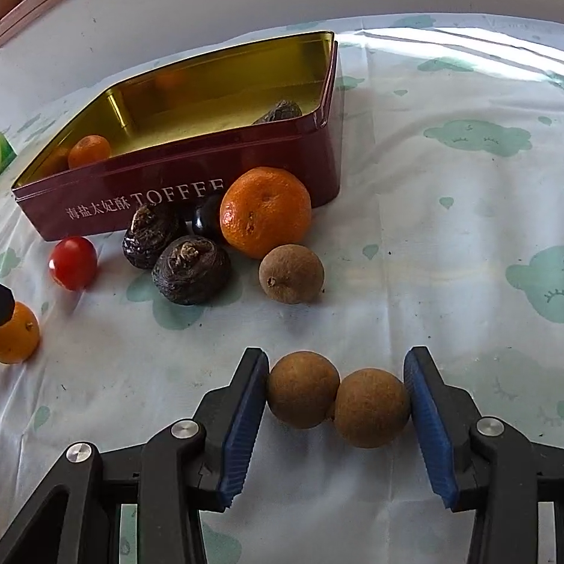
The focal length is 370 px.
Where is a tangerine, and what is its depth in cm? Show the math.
Pixel: (265, 209)
Opposite edges: (221, 230), (307, 191)
Apparent size = √((307 - 221)² + (230 - 191)²) = 94 px
True size ≈ 4.1 cm
Depth = focal length × true size / apparent size = 370 × 4.1 / 94 = 16.1 cm
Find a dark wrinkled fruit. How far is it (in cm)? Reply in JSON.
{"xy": [192, 269], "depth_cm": 15.1}
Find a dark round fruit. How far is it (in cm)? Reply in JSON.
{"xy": [205, 222], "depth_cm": 17.1}
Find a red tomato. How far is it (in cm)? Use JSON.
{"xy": [74, 255], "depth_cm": 16.6}
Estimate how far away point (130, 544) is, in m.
0.09
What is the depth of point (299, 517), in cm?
9.7
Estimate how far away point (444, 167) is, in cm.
19.9
